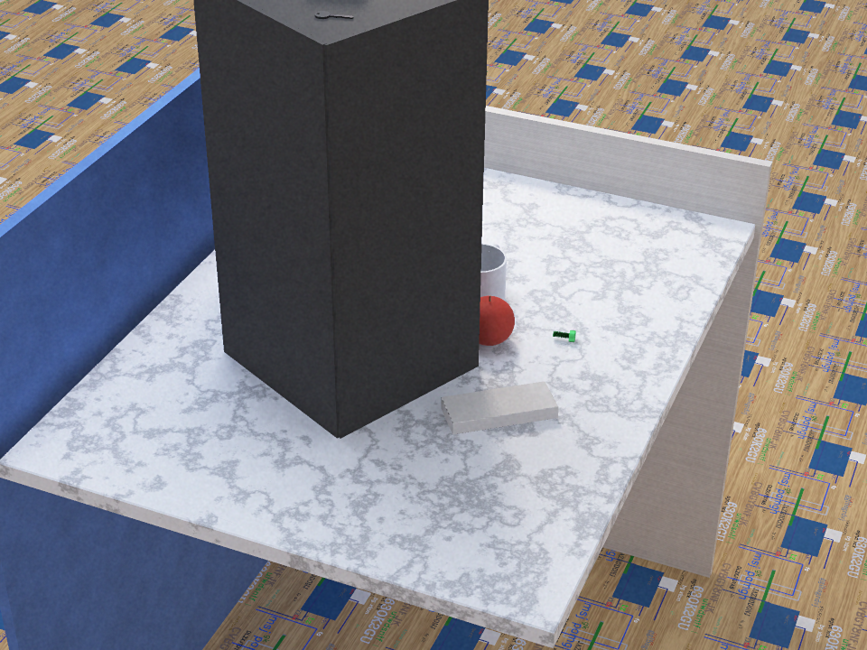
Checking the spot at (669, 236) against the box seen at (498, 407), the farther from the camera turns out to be the spot at (669, 236).
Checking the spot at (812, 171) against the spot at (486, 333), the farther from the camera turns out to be the spot at (812, 171).
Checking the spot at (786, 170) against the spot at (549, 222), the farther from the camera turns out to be the spot at (786, 170).
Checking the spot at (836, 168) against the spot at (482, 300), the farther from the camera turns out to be the spot at (836, 168).
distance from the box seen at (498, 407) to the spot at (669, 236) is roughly 2.0 ft
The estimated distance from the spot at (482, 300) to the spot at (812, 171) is 8.2 ft.
